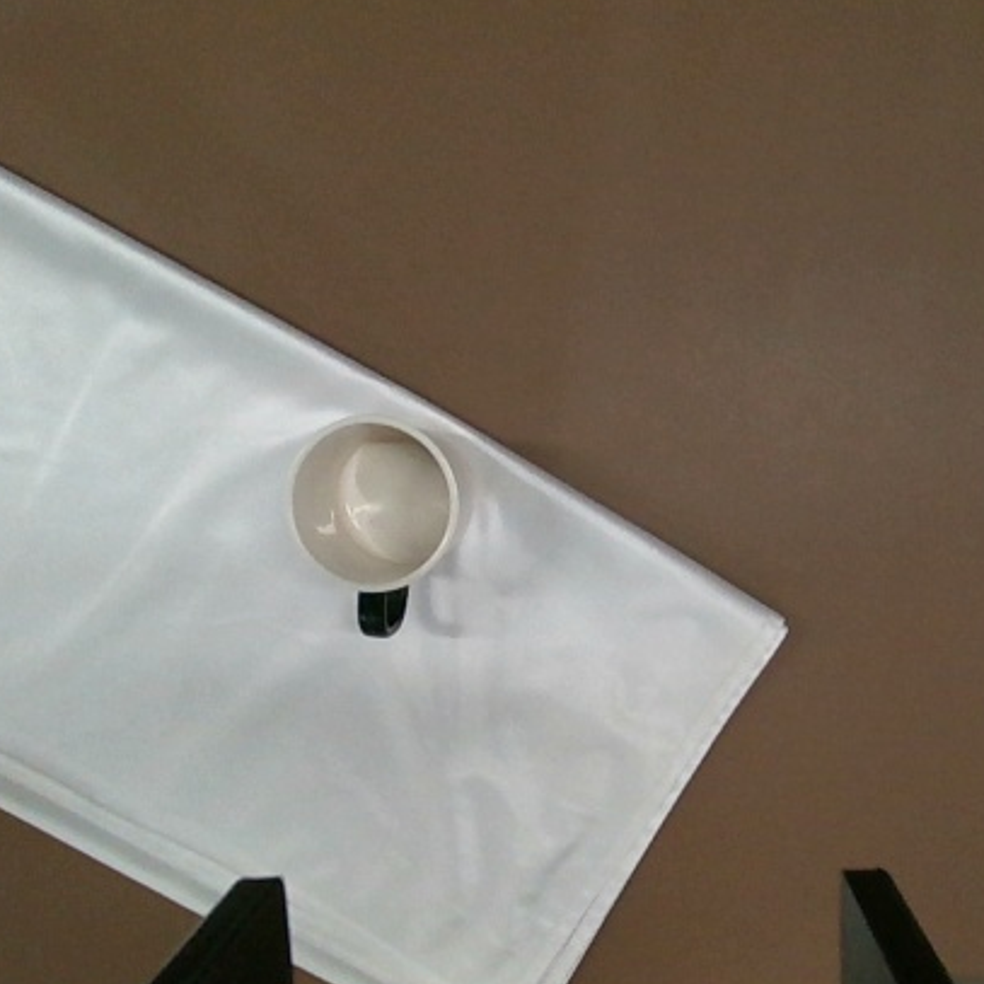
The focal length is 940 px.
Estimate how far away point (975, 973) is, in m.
0.615
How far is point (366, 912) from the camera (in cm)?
60.5
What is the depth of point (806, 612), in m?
0.597
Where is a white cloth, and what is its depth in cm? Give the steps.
Position in the image: (100, 637)
Opposite edges: (59, 837), (325, 349)
Size in the image = √((325 - 59)² + (837 - 349)²) = 556 px
Actual size ≈ 35.5 cm
Depth = focal length × actual size / size in the image = 940 × 35.5 / 556 = 60.0 cm
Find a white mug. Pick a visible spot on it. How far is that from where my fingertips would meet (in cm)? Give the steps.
Where the fingertips would meet: pixel (567, 886), depth ≈ 16.4 cm
White mug: pixel (373, 487), depth ≈ 58.6 cm
Ahead = object depth - fingertip depth = 58.6 - 16.4 = 42.2 cm
Right of the fingertips ≈ -15.0 cm
Down from the fingertips ≈ -9.6 cm
Total distance = √(ahead² + right² + down²) = √(42.2² + (-15.0)² + (-9.6)²) = 45.8 cm
